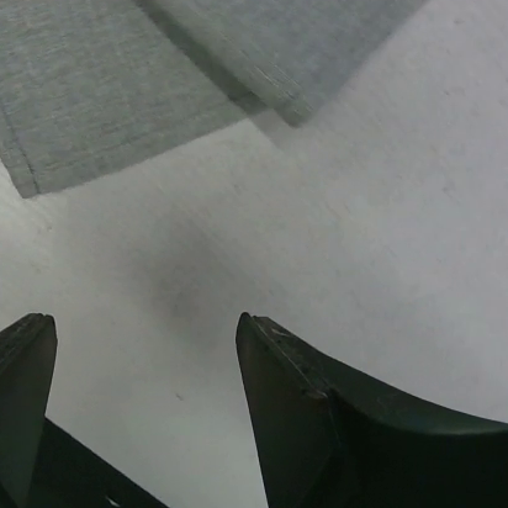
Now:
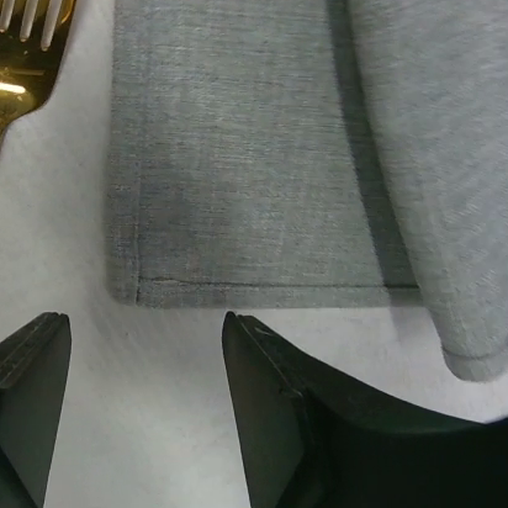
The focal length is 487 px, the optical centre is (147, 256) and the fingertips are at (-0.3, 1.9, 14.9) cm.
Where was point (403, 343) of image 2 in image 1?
[283, 147]
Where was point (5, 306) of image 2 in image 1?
out of view
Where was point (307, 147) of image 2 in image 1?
[102, 15]
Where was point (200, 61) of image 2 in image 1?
out of view
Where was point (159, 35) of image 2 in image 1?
out of view
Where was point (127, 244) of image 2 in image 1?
[11, 146]
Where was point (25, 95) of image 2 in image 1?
out of view
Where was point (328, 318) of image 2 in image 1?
[202, 148]
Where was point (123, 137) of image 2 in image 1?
out of view
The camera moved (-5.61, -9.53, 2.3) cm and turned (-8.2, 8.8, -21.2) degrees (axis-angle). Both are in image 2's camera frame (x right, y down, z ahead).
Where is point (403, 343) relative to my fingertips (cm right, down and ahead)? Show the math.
In image 1: (283, 147)
Lens distortion: small
With the camera's turn undone = (283, 147) rotated by (8.2, -8.8, 21.2) degrees = (252, 122)
Disparity in y = 122 - 343 = -221 px
Pixels from centre = 122 - 256 = -134 px
Depth = (focal length * move down - pixels from centre * move ahead) / disparity = (487 * (-9.53) - (-134) * 2.3) / (-221) = (-4641.11 - (-308.2)) / (-221) = -4332.91 / (-221) = 19.6 cm
Right of the camera = (x - centre x) * depth / focal length = (403 - 147) * 19.6 / 487 = 10.3 cm
Down from the camera = (y - centre y) * depth / focal length = (343 - 256) * 19.6 / 487 = 3.5 cm
From the fingertips = (right, down, depth) - fingertips = (10.3, 3.5, 19.6) - (-0.3, 1.9, 14.9) = (10.6, 1.6, 4.7) cm
Between the fingers? no
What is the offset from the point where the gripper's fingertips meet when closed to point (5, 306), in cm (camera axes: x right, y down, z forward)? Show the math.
In image 1: out of view, so can't triangulate
Depth ~ 18.0 cm
Right of the camera = (x - centre x) * depth / focal length = (5 - 147) * 18.0 / 487 = -5.2 cm
Down from the camera = (y - centre y) * depth / focal length = (306 - 256) * 18.0 / 487 = 1.8 cm
From the fingertips = (right, down, depth) - fingertips = (-5.2, 1.8, 18.0) - (-0.3, 1.9, 14.9) = (-4.9, -0.1, 3.1) cm
Between the fingers? no
